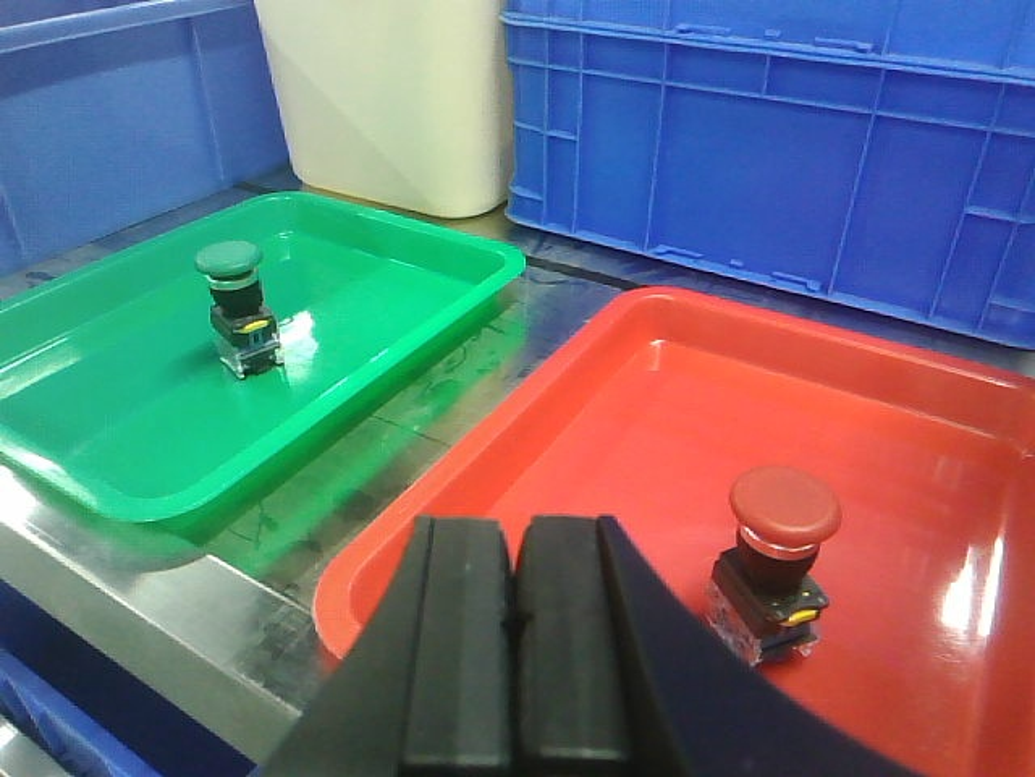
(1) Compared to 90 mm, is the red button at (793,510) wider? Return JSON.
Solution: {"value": false}
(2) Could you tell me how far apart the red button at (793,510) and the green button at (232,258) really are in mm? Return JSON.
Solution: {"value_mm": 333}
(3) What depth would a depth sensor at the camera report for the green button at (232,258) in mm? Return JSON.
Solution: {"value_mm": 459}
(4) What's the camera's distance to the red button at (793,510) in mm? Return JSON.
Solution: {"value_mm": 286}
